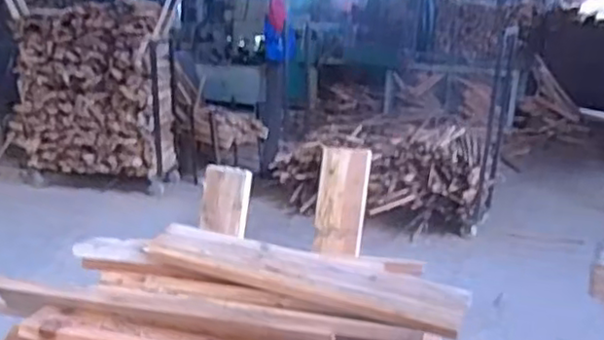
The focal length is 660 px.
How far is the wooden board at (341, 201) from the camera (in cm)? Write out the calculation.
Endpoints: (348, 148), (334, 256)
Actual size ≈ 19.3 cm
Size in the image = √((348 − 334)² + (256 − 148)²) = 109 px
Depth = focal length × actual size ÷ size in the image = 660 × 19.3 ÷ 109 = 116.9 cm
